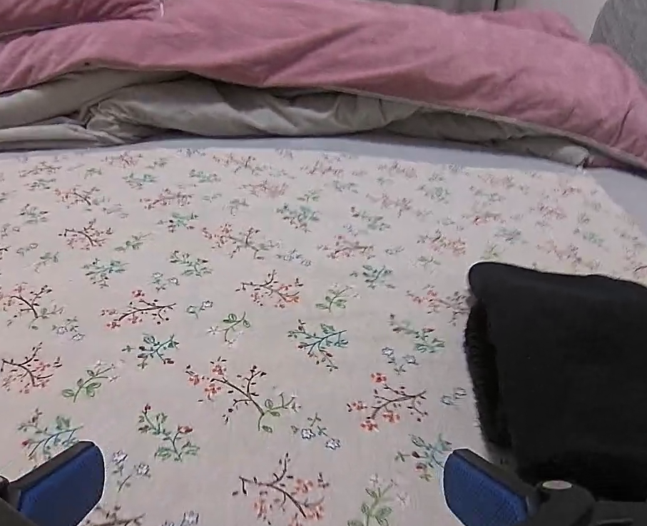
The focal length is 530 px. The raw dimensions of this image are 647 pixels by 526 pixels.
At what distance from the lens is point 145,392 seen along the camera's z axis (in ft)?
1.021

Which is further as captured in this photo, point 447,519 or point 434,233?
point 434,233

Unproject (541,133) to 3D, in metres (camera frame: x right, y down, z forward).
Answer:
(0.343, -0.210, 0.768)

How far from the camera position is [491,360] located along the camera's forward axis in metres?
0.340

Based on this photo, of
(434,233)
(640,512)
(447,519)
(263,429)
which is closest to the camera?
(640,512)

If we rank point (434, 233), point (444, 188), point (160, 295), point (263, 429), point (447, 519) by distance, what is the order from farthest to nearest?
point (444, 188), point (434, 233), point (160, 295), point (263, 429), point (447, 519)

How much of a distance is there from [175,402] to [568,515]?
268mm

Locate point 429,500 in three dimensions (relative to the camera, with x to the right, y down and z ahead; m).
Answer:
(0.060, 0.129, 0.267)

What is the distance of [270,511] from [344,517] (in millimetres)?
39

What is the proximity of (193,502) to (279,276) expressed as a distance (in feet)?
0.704

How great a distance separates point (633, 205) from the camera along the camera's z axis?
2.261 feet

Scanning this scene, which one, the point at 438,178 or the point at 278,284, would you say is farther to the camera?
the point at 438,178

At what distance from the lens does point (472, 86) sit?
72.7cm

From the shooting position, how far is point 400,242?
0.506 metres

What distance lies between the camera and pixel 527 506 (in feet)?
0.293

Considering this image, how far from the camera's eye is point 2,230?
45.7 centimetres

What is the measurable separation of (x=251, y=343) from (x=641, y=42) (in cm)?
147.2

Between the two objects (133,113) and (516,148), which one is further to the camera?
(516,148)

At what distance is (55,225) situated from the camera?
47.0 cm

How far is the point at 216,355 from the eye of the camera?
347 mm

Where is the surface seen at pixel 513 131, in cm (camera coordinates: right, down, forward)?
(29.5, -20.8, 77.3)

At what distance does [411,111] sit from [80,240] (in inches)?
19.71

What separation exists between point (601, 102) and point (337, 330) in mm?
684
